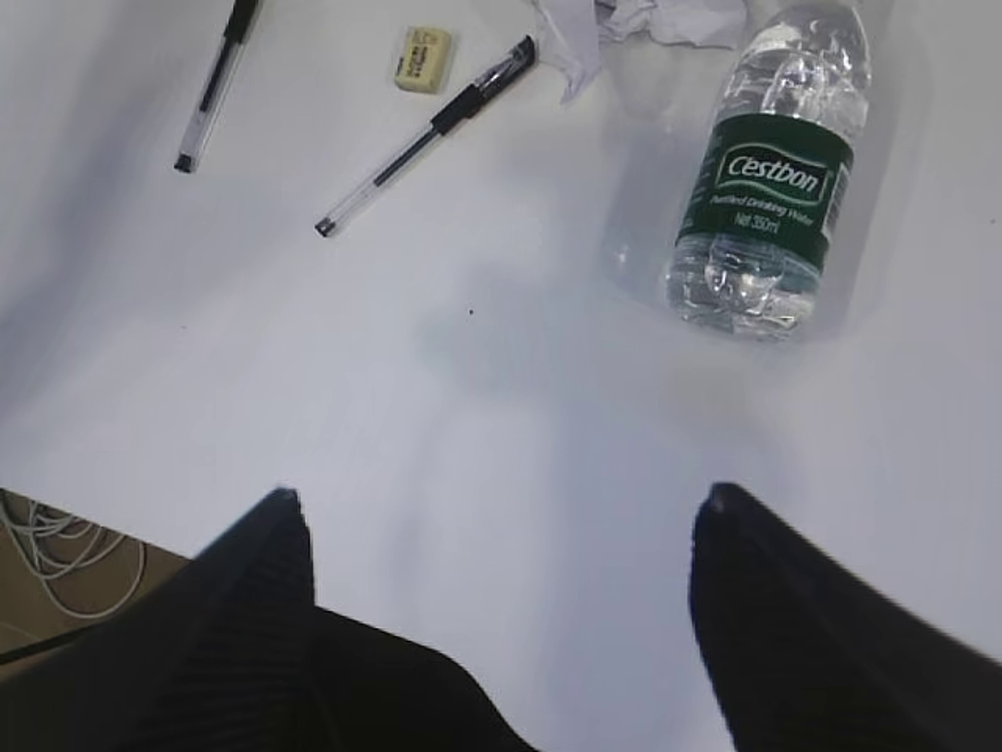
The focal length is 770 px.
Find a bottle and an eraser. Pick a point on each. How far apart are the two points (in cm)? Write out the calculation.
Bottle: pixel (767, 173), depth ~ 30.7 cm
Eraser: pixel (421, 57), depth ~ 40.9 cm
Difference in the image plane ~ 17.1 cm
Depth difference = 40.9 - 30.7 = 10.2 cm
Distance = sqrt(difference in the image plane**2 + depth difference**2) = sqrt(17.1**2 + 10.2**2) = 19.9 cm
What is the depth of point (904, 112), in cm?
35.7
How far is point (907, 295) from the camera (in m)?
0.340
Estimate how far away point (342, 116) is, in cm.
42.6
